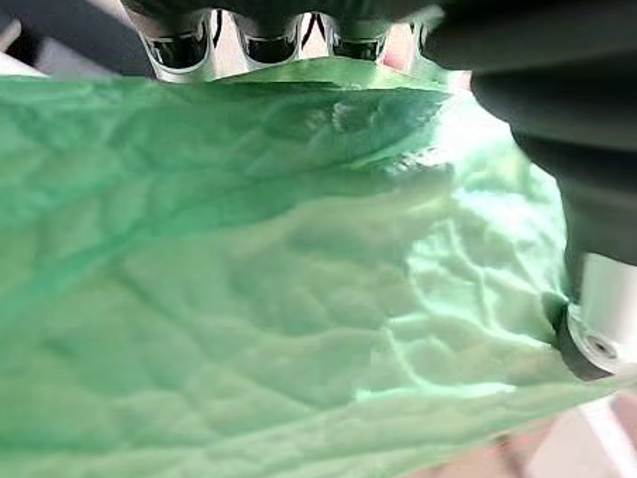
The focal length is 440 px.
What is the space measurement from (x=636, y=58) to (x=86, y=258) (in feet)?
0.303

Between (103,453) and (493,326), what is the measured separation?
0.284ft

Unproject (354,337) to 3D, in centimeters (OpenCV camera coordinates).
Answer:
(0.8, 2.2, 9.7)

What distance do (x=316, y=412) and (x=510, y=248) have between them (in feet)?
0.194

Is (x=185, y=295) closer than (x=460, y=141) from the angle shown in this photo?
Yes

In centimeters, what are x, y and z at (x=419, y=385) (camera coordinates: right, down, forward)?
(2.3, 3.3, 10.0)

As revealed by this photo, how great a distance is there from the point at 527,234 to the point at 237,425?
0.080m

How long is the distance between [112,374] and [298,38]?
0.098 m

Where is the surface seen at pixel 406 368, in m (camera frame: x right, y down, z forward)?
(0.020, 0.029, 0.099)

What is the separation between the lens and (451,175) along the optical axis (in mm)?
107

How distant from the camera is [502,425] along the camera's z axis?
110 millimetres

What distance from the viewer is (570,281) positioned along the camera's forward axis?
9.9cm

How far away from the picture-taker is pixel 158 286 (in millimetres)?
87

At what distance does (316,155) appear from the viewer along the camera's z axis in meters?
0.101

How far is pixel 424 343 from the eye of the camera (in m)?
0.100

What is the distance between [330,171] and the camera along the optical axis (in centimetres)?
10.0

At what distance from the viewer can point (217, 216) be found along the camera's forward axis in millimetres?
92

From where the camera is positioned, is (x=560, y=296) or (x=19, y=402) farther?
(x=560, y=296)

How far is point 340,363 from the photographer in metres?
0.096

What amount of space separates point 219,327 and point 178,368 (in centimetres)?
1.1
